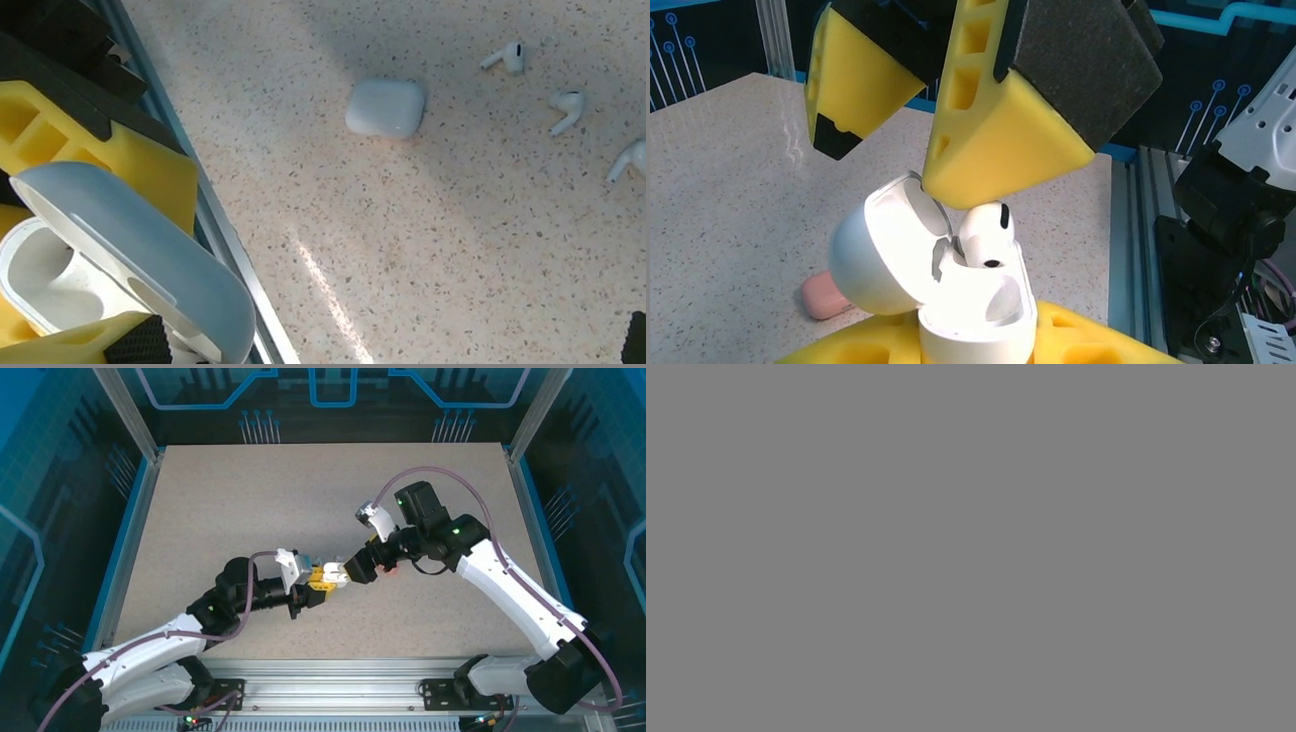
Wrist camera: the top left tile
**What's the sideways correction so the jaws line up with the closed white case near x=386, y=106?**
0.4cm to the left

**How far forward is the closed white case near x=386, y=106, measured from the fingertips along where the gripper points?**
26.2cm

